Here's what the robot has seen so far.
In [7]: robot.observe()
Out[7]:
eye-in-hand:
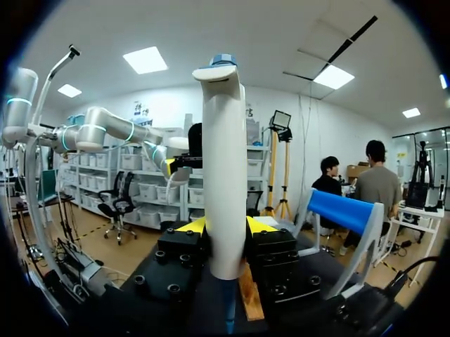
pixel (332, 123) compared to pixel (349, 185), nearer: pixel (349, 185)
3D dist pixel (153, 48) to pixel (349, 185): 11.5 feet
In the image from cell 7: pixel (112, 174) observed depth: 6.4 feet
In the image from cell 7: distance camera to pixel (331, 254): 4.3 feet
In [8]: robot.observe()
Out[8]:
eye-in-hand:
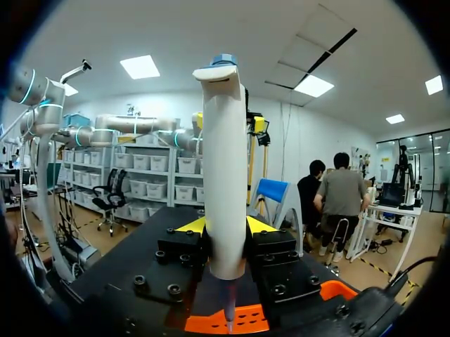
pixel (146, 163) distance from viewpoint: 6.9 feet
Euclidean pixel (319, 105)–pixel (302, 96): 2.0 feet
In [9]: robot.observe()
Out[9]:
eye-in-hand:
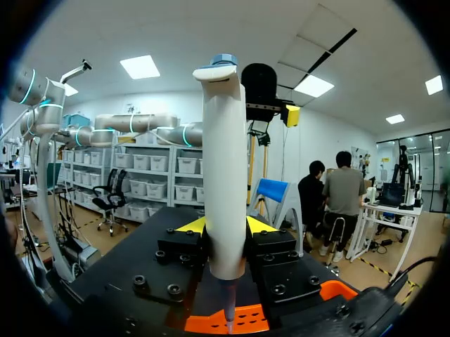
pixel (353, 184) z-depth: 3.6 feet
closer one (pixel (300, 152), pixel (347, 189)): pixel (347, 189)
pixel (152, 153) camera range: 7.9 feet
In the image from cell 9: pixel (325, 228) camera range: 3.5 feet
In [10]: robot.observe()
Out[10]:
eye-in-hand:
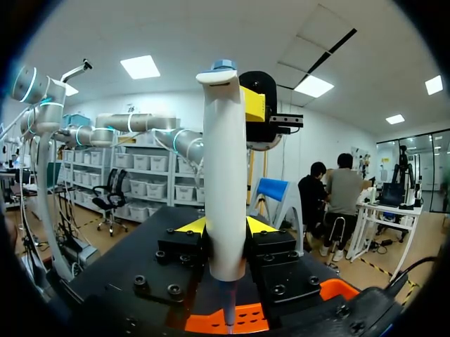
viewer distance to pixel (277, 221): 1.3 feet
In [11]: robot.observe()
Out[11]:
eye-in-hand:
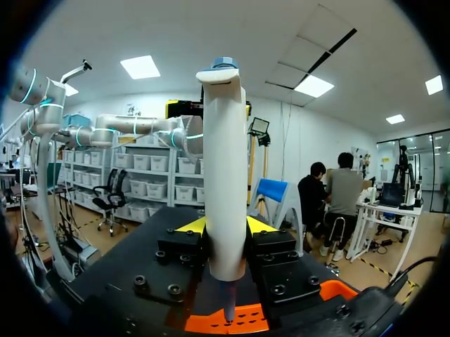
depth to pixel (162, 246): 0.2 feet
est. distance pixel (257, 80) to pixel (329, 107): 6.3 feet
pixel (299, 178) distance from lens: 9.5 feet
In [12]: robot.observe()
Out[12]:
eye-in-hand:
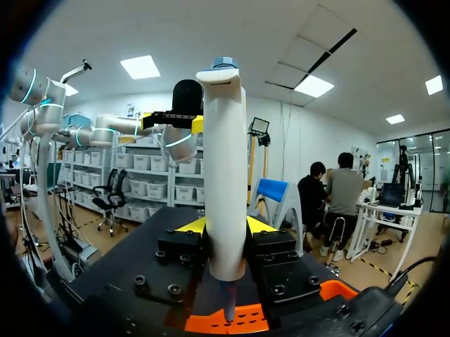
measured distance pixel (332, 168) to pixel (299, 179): 3.6 feet
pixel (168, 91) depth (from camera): 8.9 feet
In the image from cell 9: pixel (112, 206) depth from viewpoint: 4.8 feet
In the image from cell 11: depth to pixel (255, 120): 6.6 feet
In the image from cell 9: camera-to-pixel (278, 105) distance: 0.8 feet
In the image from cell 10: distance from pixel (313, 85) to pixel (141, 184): 10.9 feet
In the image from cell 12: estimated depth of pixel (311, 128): 9.9 feet
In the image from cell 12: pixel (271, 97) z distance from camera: 9.3 feet
